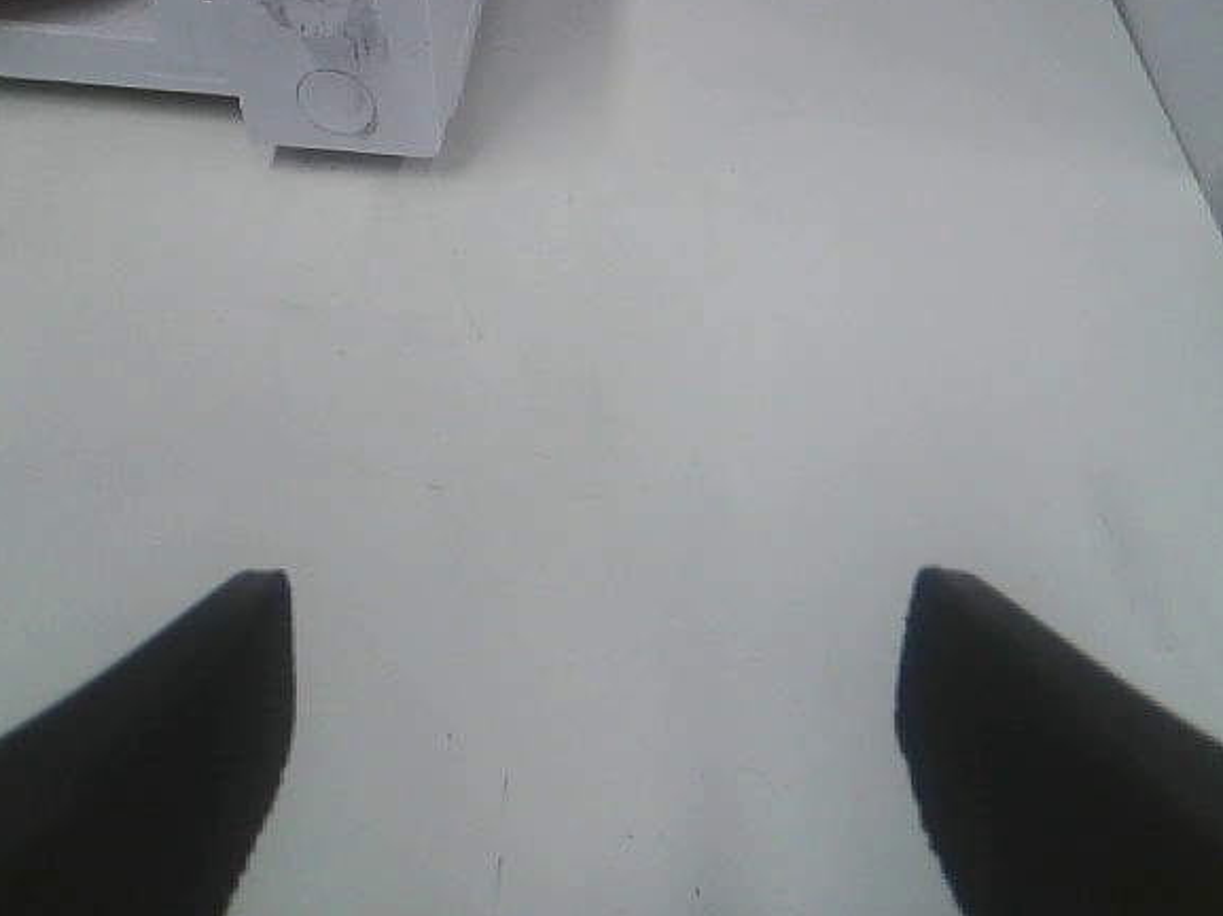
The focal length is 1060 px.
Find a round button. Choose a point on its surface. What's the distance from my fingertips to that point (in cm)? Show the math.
Where the fingertips would meet: pixel (603, 646), depth ≈ 12.0 cm
Round button: pixel (335, 102), depth ≈ 49.4 cm
Ahead = object depth − fingertip depth = 49.4 − 12.0 = 37.4 cm
Right of the fingertips ≈ -12.4 cm
Down from the fingertips ≈ -15.6 cm
Distance = √(ahead² + right² + down²) = √(37.4² + (-12.4)² + (-15.6)²) = 42.4 cm
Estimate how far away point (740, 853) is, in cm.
33.6
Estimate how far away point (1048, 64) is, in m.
0.623
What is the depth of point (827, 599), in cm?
39.3
